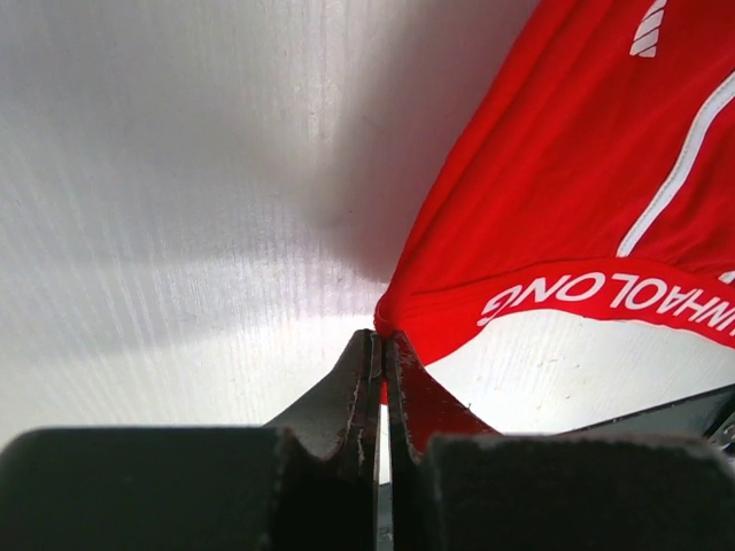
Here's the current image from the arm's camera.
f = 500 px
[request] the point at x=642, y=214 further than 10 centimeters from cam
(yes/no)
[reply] Yes
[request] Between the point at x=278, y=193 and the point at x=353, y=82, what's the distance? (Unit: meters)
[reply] 0.038 meters
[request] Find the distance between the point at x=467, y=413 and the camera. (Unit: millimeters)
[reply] 84 millimeters
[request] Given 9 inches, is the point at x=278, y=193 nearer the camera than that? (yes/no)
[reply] Yes
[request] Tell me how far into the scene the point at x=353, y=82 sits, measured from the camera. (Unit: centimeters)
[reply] 13.3 centimeters
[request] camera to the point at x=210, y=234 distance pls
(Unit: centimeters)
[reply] 14.8 centimeters
